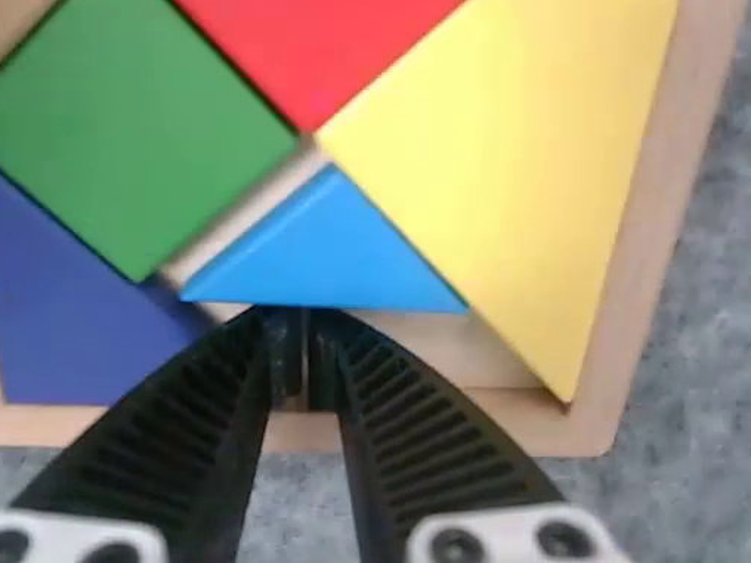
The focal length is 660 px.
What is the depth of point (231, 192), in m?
0.10
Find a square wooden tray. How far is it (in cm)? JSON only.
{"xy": [682, 225], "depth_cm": 11.6}
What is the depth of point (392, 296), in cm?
11.2
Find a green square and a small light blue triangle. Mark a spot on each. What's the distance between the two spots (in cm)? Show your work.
Green square: at (129, 113), depth ~ 9.9 cm
Small light blue triangle: at (321, 254), depth ~ 10.9 cm
Gap across the image ~ 3.5 cm
Depth gap = 10.9 - 9.9 = 1.0 cm
Distance = sqrt(gap across the image**2 + depth gap**2) = sqrt(3.5**2 + 1.0**2) = 3.6 cm
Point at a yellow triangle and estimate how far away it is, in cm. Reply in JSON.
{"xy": [527, 149], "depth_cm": 10.2}
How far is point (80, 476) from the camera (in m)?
0.08
